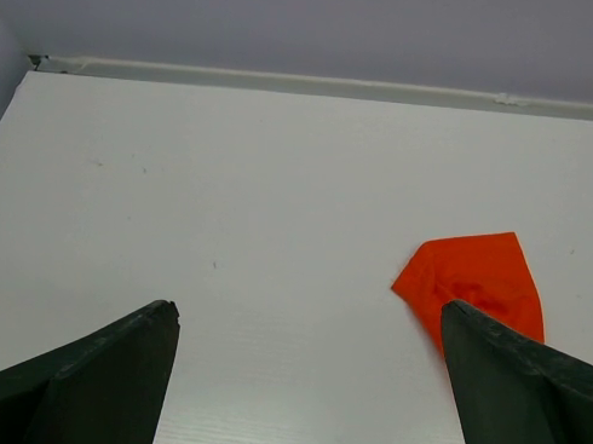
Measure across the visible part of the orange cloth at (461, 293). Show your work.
Physical size ≈ 13.1 cm
Endpoints: (405, 301), (534, 285)
Size in the image = √((534 - 405)² + (301 - 285)²) = 130 px
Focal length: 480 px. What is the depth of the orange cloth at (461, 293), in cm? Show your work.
Depth = focal length × physical size / size in the image = 480 × 13.1 / 130 = 48.4 cm
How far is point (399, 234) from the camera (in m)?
0.49
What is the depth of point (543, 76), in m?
0.58
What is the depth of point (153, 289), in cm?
44.7
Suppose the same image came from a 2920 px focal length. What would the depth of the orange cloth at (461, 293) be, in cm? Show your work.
Depth = focal length × physical size / size in the image = 2920 × 13.1 / 130 = 294.2 cm
